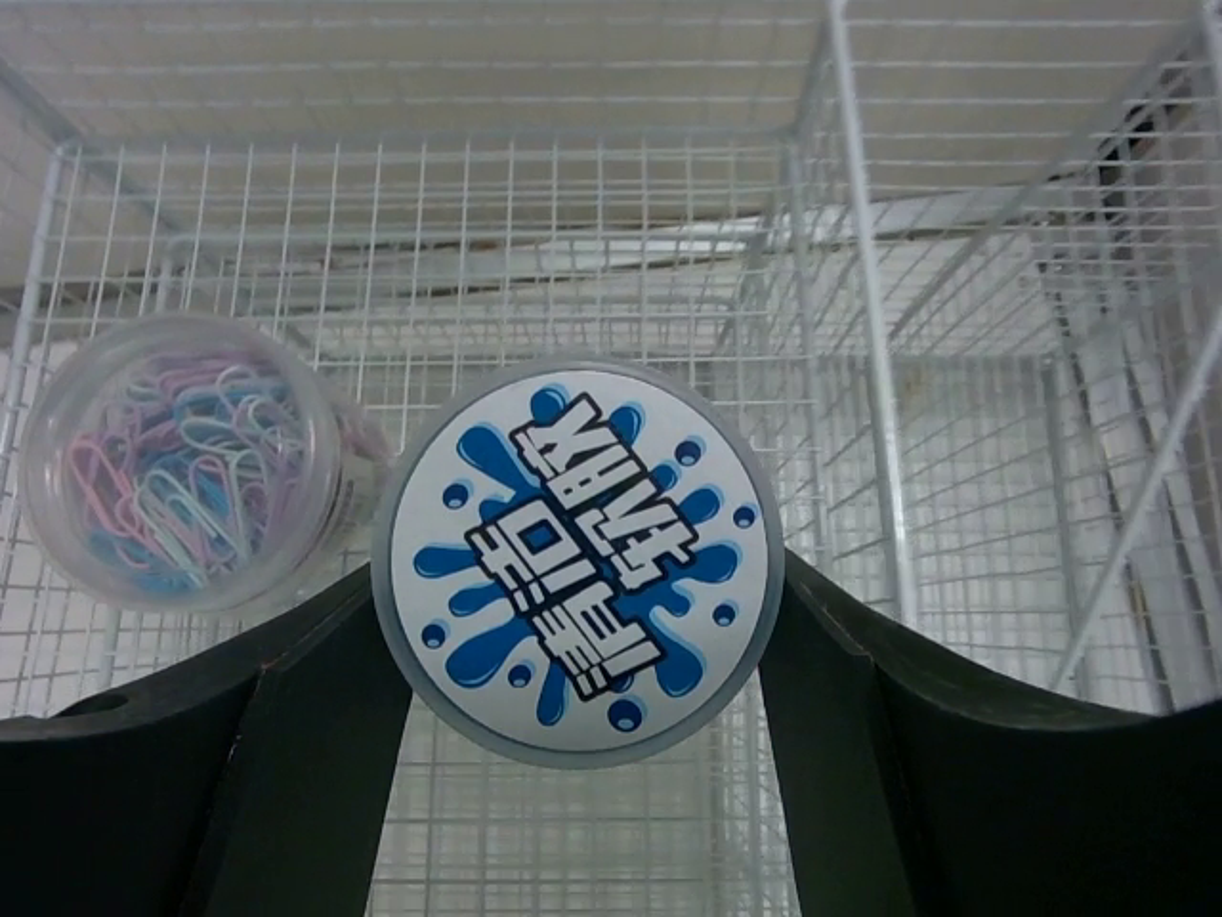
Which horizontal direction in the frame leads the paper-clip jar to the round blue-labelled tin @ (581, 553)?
right
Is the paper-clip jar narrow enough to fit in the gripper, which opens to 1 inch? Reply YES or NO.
NO
